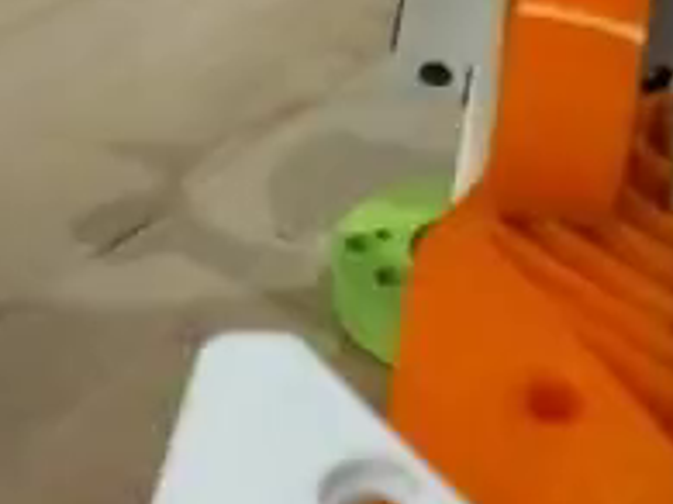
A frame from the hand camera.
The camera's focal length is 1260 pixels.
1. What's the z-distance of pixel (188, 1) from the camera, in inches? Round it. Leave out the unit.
22
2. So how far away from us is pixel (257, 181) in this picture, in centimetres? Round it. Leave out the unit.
46
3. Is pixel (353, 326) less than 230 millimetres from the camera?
no
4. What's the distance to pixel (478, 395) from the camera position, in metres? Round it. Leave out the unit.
0.10
